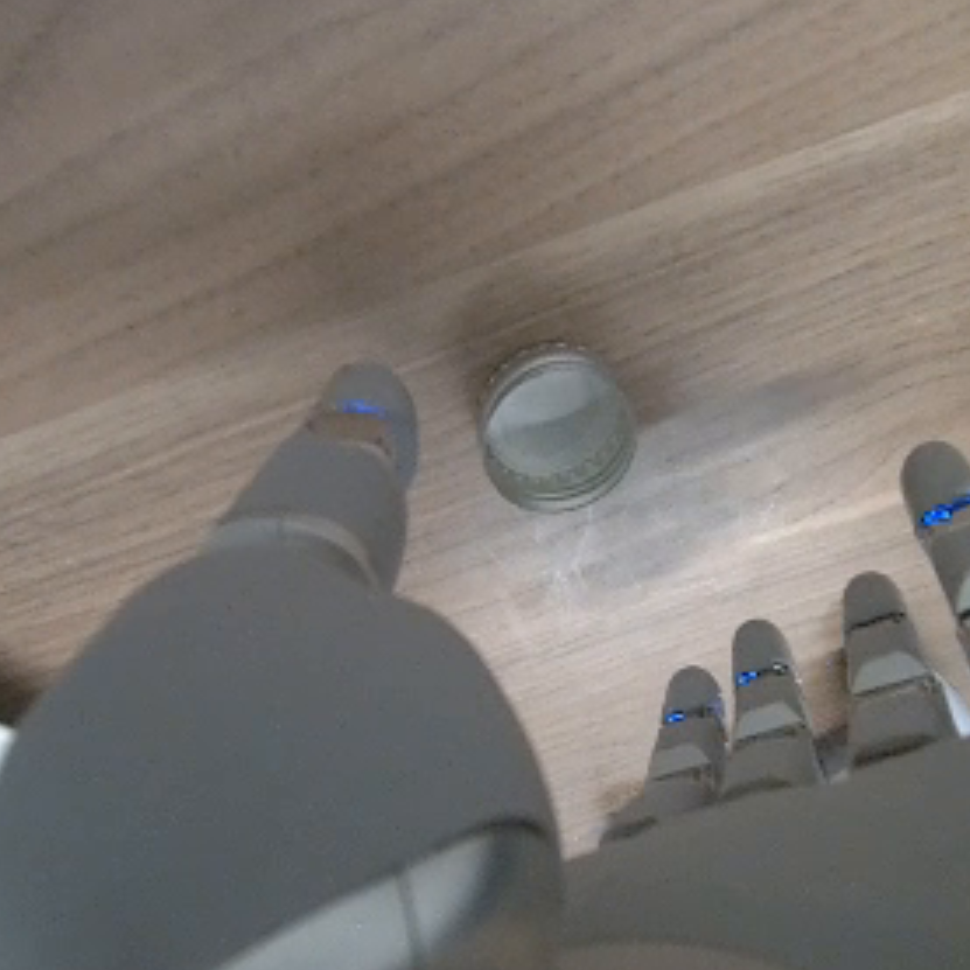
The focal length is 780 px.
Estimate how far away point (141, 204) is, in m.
0.155
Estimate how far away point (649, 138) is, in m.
0.165
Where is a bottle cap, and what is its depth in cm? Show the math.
Position in the image: (562, 428)
Endpoints: (556, 348), (556, 509)
Span in the image = 509 - 348 = 161 px
Real span ~ 4.0 cm
Distance from the camera = focal length * real span / span in the image = 780 * 4.0 / 161 = 19.4 cm
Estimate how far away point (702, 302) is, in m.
0.194
